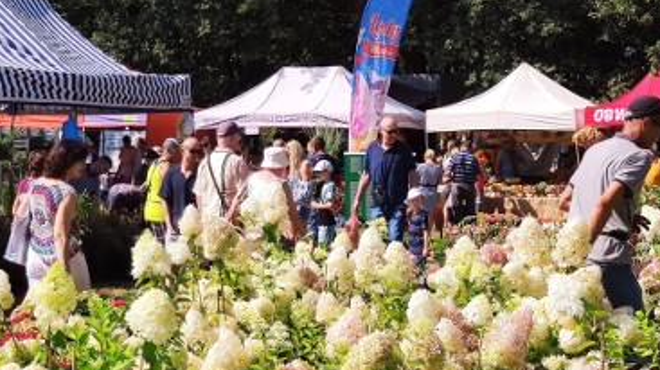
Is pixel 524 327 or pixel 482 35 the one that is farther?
pixel 482 35

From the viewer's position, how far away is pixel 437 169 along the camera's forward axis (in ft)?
47.9

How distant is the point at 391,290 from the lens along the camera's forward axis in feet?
12.6

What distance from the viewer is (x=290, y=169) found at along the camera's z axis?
12.8m

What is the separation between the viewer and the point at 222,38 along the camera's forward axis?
88.1 ft

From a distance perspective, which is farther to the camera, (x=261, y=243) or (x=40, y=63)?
(x=40, y=63)

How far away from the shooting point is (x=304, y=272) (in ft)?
13.6

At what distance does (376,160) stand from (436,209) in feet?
17.7

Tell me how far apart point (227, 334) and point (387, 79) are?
9.32 metres

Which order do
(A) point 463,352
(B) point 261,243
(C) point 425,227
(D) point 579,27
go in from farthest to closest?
1. (D) point 579,27
2. (C) point 425,227
3. (B) point 261,243
4. (A) point 463,352

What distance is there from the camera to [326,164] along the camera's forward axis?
11656mm

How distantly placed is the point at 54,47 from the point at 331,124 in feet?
14.6

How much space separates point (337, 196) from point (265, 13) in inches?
594

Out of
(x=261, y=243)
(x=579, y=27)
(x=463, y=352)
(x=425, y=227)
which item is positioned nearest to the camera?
(x=463, y=352)

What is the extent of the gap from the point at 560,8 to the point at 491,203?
7.79 metres

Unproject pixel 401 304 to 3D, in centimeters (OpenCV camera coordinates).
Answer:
(22, 37, 386)

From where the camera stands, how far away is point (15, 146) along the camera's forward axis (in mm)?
27665

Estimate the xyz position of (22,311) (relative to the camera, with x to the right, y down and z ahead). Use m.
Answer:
(-0.94, 0.39, 3.86)

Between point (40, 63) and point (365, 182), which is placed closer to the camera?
point (365, 182)

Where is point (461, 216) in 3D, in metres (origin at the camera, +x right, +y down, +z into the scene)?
(1.61, 0.39, 15.31)

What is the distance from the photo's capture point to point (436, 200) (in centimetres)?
1445

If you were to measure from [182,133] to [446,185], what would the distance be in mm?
7618

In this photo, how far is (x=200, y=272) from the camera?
4155 millimetres
